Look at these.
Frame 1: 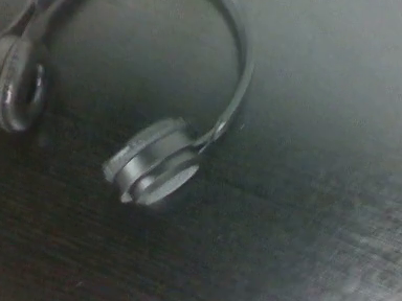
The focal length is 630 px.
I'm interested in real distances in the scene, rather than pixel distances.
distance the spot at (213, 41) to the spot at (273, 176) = 0.110 m.
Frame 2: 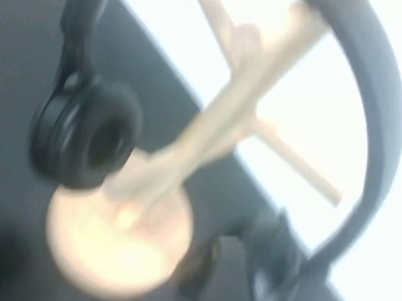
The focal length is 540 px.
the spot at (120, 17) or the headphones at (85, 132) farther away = The spot at (120, 17).
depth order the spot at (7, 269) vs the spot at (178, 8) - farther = The spot at (178, 8).
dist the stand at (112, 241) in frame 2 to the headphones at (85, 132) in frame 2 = 0.135 m.
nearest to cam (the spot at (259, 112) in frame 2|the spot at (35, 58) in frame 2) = The spot at (259, 112) in frame 2.
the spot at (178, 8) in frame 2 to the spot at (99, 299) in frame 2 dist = 0.317 m.
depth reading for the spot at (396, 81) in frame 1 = 0.467 m.
